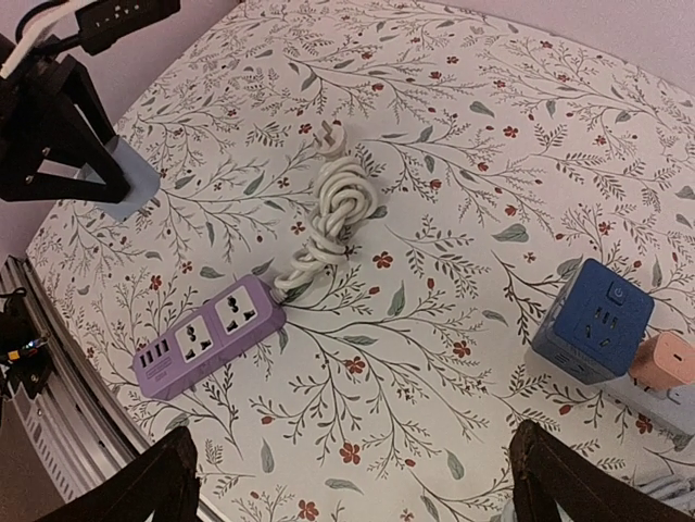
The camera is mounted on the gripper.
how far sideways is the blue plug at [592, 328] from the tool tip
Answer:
14.6 cm right
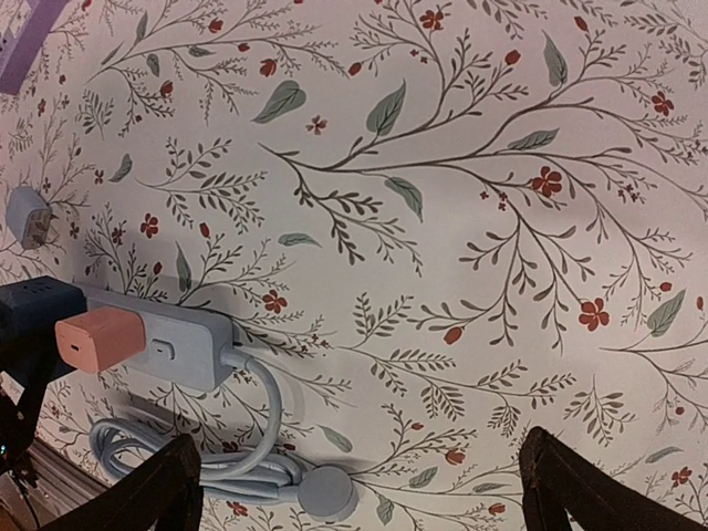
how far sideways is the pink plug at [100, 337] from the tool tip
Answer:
14.1 cm left
